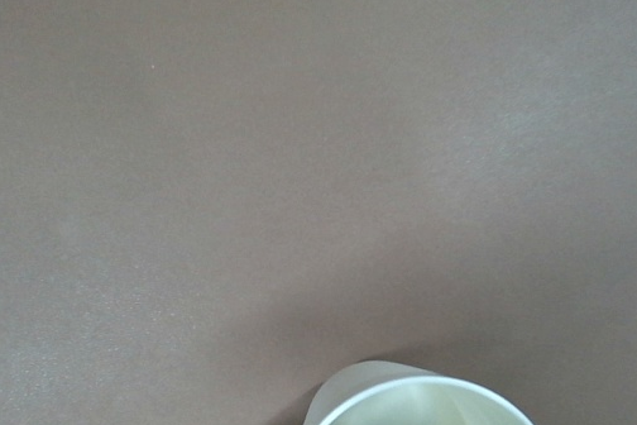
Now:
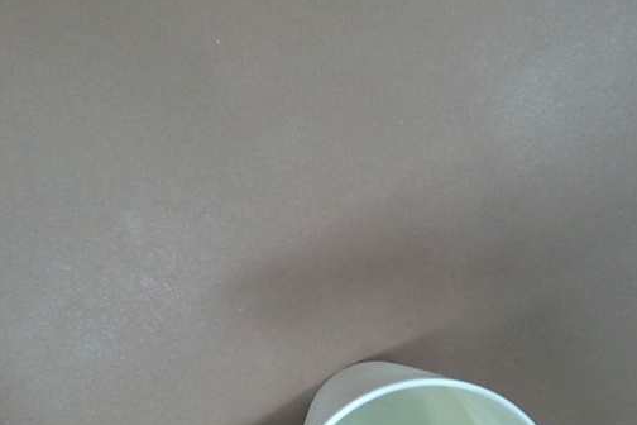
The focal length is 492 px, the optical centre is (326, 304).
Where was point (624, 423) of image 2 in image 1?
[550, 419]
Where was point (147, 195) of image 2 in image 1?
[84, 206]
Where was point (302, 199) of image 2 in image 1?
[233, 209]
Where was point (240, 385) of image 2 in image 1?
[174, 388]
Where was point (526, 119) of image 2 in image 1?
[441, 136]
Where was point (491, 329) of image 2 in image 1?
[417, 330]
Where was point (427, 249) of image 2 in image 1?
[353, 255]
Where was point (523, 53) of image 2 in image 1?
[436, 78]
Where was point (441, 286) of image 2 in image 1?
[368, 290]
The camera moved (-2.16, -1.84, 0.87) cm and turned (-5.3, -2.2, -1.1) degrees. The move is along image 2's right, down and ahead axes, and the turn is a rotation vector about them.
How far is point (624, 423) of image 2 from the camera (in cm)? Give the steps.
Same point in image 1: (550, 419)
Lens distortion: small
Corrected for the turn = (550, 419) rotated by (5.3, 2.2, 1.1) degrees = (567, 378)
Shift in x = 567 - 624 = -57 px
Pixels from centre = 567 - 326 = 241 px
Depth = (focal length * move right - pixels from centre * move ahead) / shift = (492 * (-2.16) - 241 * 0.87) / (-57) = (-1062.72 - 209.67) / (-57) = -1272.39 / (-57) = 22.3 cm
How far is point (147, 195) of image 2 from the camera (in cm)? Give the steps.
Same point in image 1: (84, 206)
Lens distortion: small
Corrected for the turn = (84, 206) rotated by (5.3, 2.2, 1.1) degrees = (104, 155)
Shift in x = 104 - 147 = -43 px
Pixels from centre = 104 - 326 = -222 px
Depth = (focal length * move right - pixels from centre * move ahead) / shift = (492 * (-2.16) - (-222) * 0.87) / (-43) = (-1062.72 - (-193.14)) / (-43) = -869.58 / (-43) = 20.2 cm
